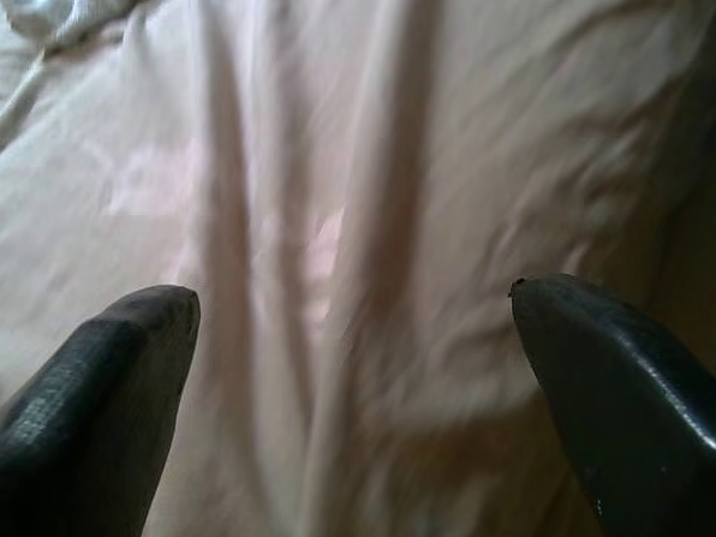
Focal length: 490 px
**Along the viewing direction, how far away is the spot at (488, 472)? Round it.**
The spot at (488, 472) sits 15 centimeters from the camera.

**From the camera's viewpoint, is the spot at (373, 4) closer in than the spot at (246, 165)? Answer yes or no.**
No

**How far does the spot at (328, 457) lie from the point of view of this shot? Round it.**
The distance from the camera to the spot at (328, 457) is 14 centimeters.

